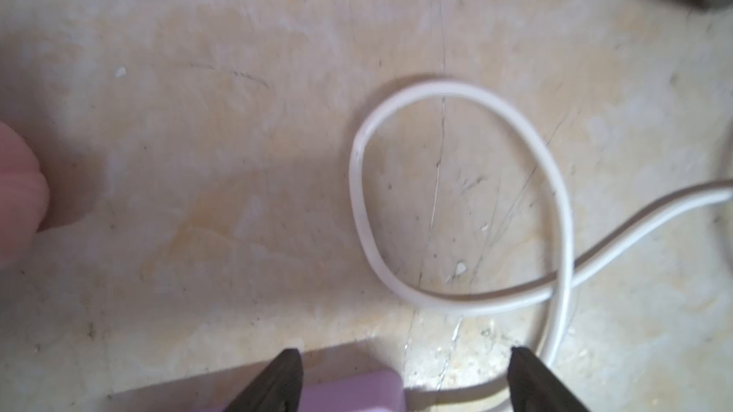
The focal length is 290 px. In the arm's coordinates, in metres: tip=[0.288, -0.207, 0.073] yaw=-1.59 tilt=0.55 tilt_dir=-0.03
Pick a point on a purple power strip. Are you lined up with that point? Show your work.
Purple power strip: at (352, 407)
Spot straight below the gripper: (403, 307)
Offset right in the picture ≈ -0.024 m
Offset up in the picture ≈ -0.037 m
Picture right, in the arm's axes = (cos(yaw), sin(yaw)) = (cos(-1.59), sin(-1.59)) = (-0.019, -1.000)
Picture up, in the arm's axes = (-sin(yaw), cos(yaw)) = (1.000, -0.019)
Move = offset right · picture right + offset up · picture up = -0.024 · (-0.019, -1.000) + (-0.037) · (1.000, -0.019) = (-0.037, 0.025) m
Goal = tip + move = (0.288, -0.207) + (-0.037, 0.025) = (0.251, -0.182) m
Distance to move = √((-0.037)² + 0.025²) = 0.045 m
Lined up (within 0.02 m)? 0.045 ≥ 0.02, so no
